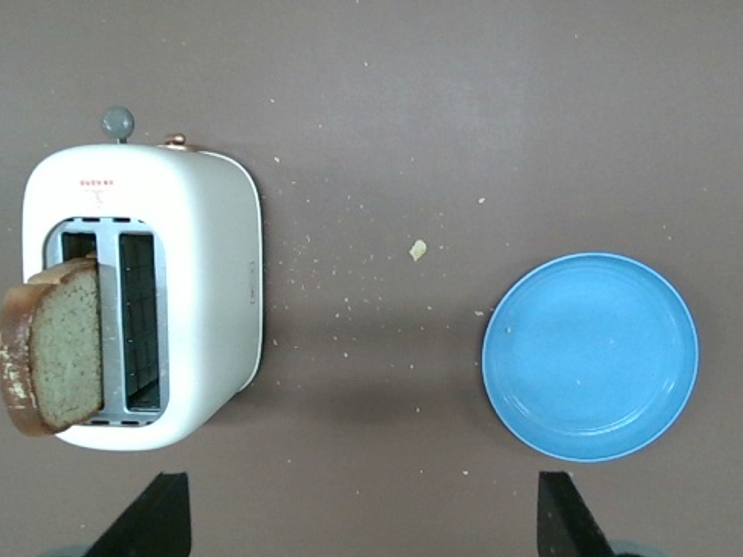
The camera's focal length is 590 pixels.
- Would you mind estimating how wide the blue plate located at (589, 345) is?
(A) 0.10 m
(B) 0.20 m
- B
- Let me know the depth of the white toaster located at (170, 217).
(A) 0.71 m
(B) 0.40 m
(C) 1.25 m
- B
